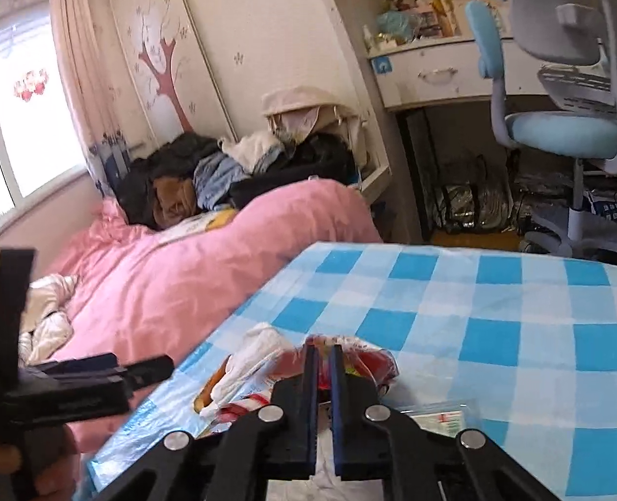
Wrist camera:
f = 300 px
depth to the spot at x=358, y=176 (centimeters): 89.3
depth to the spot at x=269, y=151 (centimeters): 85.8
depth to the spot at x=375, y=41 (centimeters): 84.7
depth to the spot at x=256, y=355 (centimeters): 25.7
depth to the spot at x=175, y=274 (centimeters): 47.7
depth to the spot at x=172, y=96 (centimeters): 128.9
